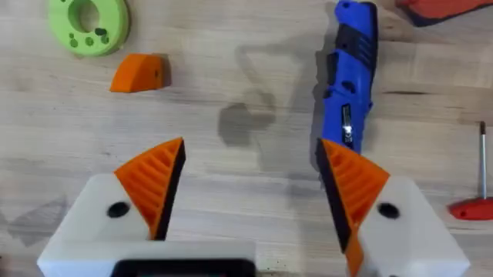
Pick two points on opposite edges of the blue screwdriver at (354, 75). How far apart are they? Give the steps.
Real size ≈ 4.9 cm
Opposite edges: (327, 73), (373, 78)
Size in the image = √((373 − 327)² + (78 − 73)²) = 46 px
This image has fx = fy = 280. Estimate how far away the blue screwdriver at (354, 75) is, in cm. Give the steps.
Depth = focal length × real size ÷ size in the image = 280 × 4.9 ÷ 46 = 29.8 cm
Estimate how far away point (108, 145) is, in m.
0.375
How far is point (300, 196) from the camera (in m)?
0.377
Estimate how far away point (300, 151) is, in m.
0.364
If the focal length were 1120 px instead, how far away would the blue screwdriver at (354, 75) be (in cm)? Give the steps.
Depth = focal length × real size ÷ size in the image = 1120 × 4.9 ÷ 46 = 119.3 cm
